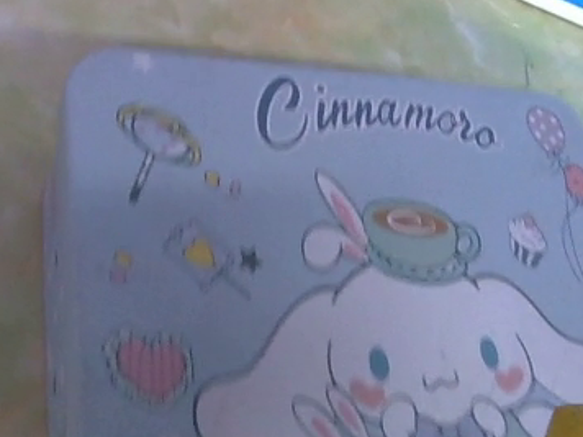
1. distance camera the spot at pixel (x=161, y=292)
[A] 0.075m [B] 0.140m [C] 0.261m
[B] 0.140m
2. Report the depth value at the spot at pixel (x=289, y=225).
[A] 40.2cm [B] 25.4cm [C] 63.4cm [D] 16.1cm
[D] 16.1cm
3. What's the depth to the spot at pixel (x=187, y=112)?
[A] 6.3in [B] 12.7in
[A] 6.3in
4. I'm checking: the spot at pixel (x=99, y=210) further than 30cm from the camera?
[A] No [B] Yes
[A] No
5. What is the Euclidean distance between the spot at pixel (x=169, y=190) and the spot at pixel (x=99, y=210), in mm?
18mm
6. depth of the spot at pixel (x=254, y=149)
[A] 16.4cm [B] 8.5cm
[A] 16.4cm
